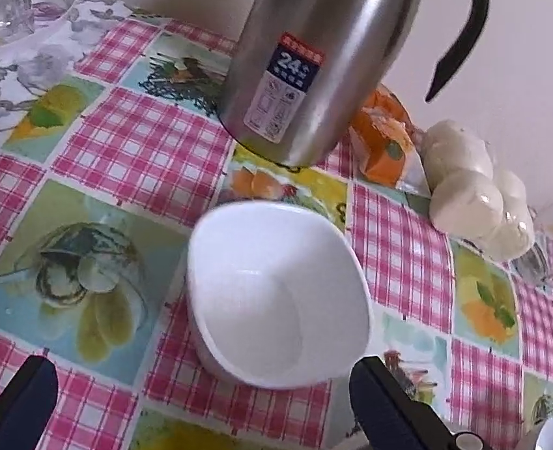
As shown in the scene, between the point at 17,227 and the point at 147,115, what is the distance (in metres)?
0.157

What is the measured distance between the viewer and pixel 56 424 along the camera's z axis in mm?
176

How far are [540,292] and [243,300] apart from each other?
43.5cm

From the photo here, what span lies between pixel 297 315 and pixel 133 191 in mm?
149

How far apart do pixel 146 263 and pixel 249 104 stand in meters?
0.161

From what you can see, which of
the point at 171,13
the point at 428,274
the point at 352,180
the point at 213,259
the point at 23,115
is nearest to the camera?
the point at 213,259

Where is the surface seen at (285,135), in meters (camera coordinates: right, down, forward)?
(0.009, -0.076, 0.337)

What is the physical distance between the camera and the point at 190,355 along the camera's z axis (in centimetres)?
23.4

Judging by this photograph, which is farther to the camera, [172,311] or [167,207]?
[167,207]

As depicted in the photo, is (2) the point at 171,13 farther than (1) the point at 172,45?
Yes

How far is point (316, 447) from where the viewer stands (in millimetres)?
233

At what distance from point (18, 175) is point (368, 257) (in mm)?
288

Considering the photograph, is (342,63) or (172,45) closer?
(342,63)

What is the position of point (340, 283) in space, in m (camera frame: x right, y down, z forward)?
(0.041, 0.036, 0.252)

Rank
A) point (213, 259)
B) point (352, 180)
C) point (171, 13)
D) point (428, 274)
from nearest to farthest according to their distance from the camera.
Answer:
point (213, 259), point (428, 274), point (352, 180), point (171, 13)

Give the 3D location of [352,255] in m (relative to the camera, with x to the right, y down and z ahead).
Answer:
(0.048, 0.018, 0.248)

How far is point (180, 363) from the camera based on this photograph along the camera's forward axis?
22.8 cm

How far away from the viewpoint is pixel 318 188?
36.6 cm

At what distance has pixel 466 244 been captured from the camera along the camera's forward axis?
0.419 m

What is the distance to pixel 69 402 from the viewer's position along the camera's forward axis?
0.186 metres

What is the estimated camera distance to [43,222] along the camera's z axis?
237 mm

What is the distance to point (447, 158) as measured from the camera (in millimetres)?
401

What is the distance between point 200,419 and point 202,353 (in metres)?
0.051
